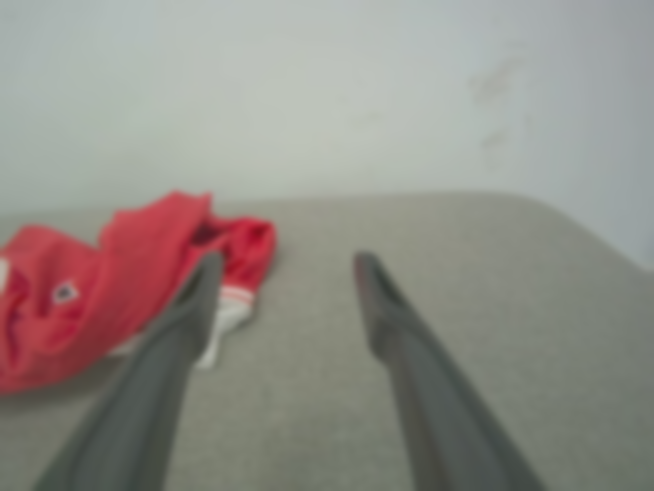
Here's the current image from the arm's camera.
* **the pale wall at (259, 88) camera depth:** 513 mm
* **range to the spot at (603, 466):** 179 mm
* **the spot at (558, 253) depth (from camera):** 338 mm
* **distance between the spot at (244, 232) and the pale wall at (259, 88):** 328 mm
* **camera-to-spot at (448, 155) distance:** 600 mm
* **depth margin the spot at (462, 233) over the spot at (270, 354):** 143 mm
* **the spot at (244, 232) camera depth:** 288 mm
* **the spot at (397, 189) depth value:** 625 mm
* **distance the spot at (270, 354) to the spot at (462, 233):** 242 mm
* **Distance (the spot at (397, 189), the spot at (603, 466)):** 496 mm
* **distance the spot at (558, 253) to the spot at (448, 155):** 309 mm
